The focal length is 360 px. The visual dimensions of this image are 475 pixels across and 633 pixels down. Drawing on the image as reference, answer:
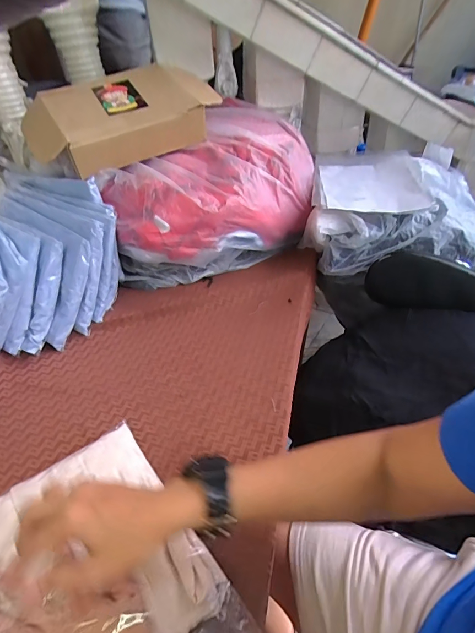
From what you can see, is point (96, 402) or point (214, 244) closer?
point (96, 402)

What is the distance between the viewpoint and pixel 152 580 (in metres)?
0.37

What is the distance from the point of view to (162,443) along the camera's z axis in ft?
1.72

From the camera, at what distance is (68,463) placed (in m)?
0.47

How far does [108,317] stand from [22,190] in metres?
0.30

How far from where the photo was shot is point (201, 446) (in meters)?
0.51

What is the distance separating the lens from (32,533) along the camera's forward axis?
0.32 meters

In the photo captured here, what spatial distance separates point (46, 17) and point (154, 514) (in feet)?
3.14

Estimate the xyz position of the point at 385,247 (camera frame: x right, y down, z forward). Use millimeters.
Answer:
(300, -139, 738)

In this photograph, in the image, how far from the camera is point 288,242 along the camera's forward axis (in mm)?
866

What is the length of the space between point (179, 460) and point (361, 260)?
526 mm

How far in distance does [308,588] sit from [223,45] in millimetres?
2121

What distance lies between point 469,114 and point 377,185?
18.30 inches

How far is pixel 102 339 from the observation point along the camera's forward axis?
692mm

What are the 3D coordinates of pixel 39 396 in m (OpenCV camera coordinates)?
(-0.322, 0.130, 0.594)

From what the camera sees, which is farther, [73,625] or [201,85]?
[201,85]

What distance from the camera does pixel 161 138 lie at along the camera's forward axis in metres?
0.71

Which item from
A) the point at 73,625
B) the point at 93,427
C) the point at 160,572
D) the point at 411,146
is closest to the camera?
the point at 73,625

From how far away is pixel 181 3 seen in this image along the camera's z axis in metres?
0.72

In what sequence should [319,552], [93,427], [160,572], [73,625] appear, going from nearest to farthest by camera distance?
[73,625] → [160,572] → [319,552] → [93,427]

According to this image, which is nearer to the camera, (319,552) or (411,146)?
(319,552)

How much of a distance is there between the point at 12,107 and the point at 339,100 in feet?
2.54

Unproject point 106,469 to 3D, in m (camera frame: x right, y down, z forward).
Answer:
(-0.166, 0.194, 0.460)
